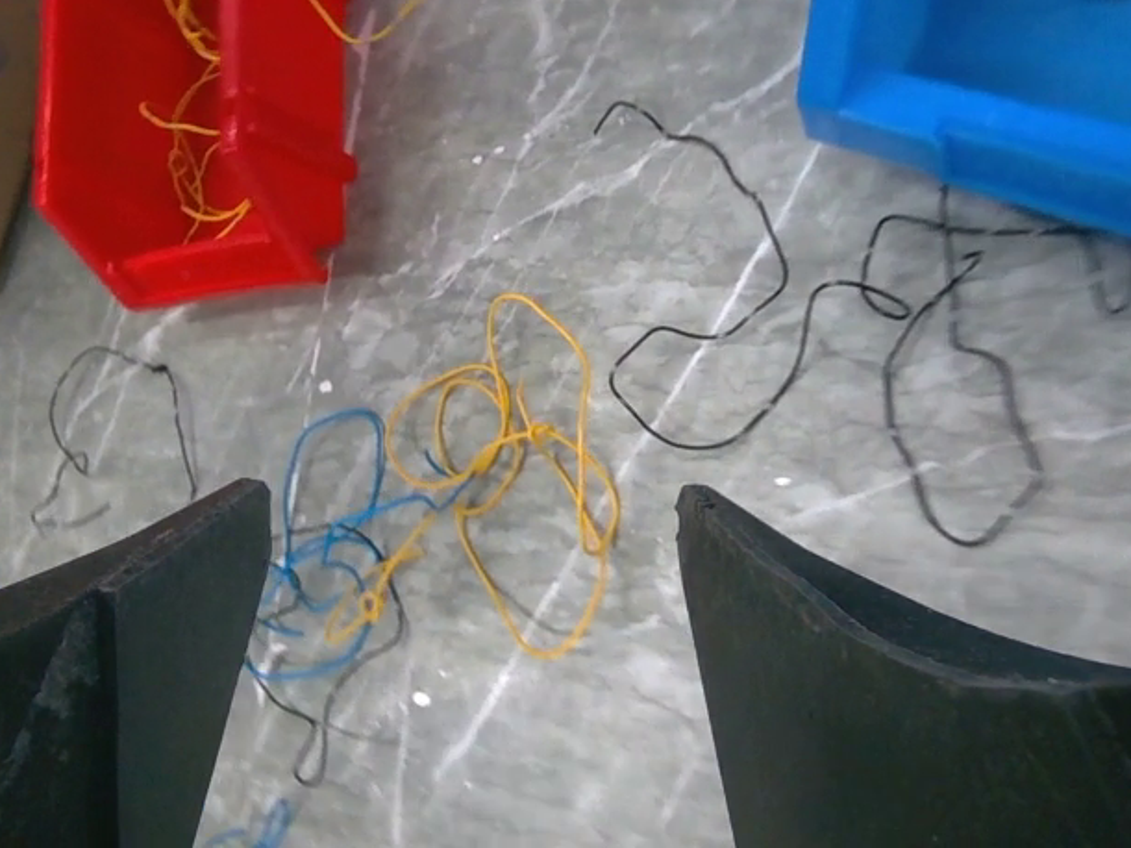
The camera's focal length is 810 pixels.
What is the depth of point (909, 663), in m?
0.065
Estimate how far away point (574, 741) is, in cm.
30.3
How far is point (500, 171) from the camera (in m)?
0.335
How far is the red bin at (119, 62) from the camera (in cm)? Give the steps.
True size ~ 13.2 cm
Edges: (37, 134), (343, 134)
Apparent size = 343 - 37 = 306 px
Depth = focal length * true size / apparent size = 810 * 13.2 / 306 = 34.9 cm
